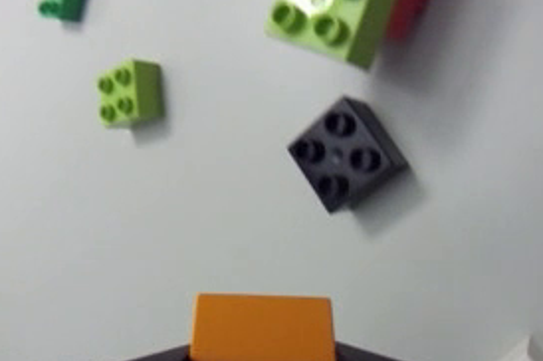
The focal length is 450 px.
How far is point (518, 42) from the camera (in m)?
0.13
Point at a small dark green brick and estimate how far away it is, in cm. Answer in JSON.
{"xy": [64, 0], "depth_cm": 25.6}
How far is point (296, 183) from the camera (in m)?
0.19
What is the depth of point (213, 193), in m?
0.22
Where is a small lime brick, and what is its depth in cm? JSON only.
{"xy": [125, 92], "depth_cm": 22.2}
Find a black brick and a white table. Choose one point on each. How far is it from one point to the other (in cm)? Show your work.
Black brick: at (349, 155), depth: about 15.3 cm
White table: at (44, 231), depth: about 33.1 cm
Difference in the image plane: about 20.4 cm
Depth difference = 33.1 - 15.3 = 17.8 cm
Total distance = sqrt(difference in the image plane^2 + depth difference^2) = sqrt(20.4^2 + 17.8^2) = 27.1 cm
